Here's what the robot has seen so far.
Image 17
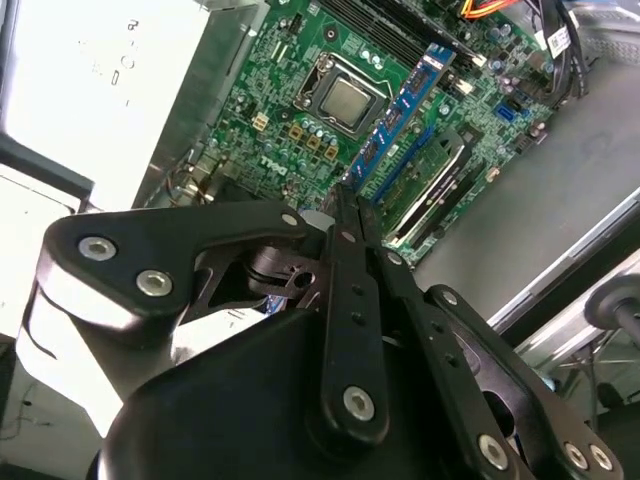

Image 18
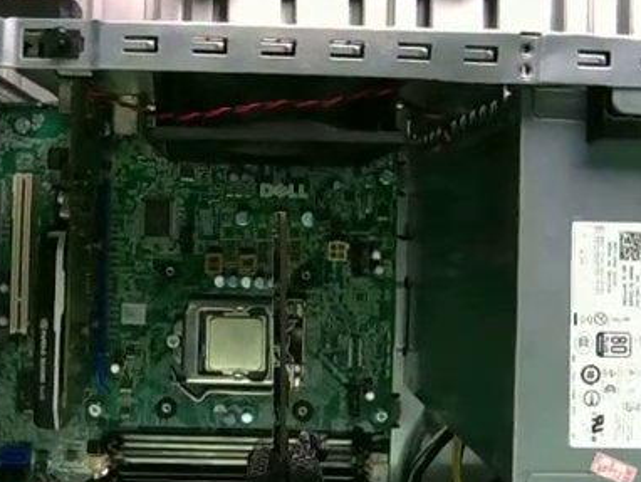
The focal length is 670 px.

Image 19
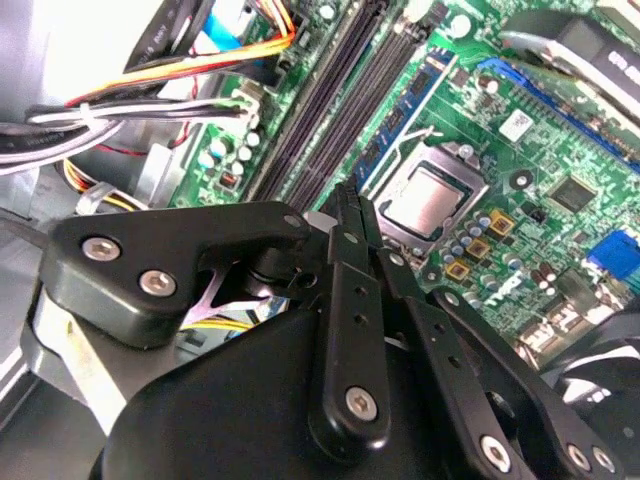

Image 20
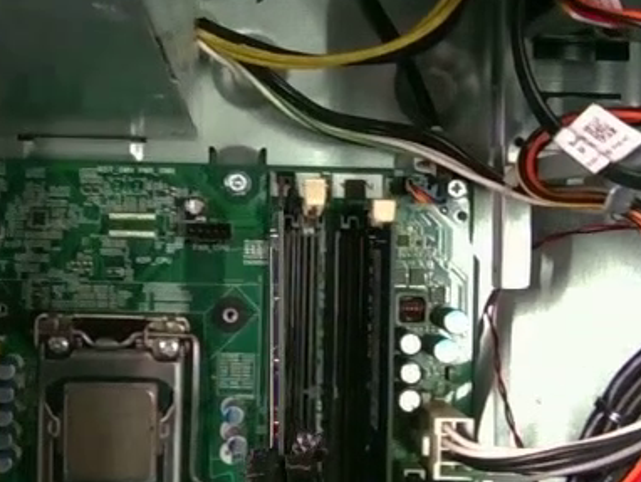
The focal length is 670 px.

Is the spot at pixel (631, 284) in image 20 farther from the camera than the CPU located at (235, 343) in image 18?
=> no
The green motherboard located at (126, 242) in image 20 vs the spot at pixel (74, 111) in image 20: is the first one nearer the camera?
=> no
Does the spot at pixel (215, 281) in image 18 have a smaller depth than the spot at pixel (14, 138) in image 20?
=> no
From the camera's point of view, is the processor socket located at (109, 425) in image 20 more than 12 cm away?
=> yes
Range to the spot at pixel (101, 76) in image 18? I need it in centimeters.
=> 21.8 cm
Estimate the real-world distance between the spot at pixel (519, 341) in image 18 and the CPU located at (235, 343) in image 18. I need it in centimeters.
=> 16.9 cm
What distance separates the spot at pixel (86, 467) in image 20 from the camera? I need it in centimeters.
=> 20.7 cm
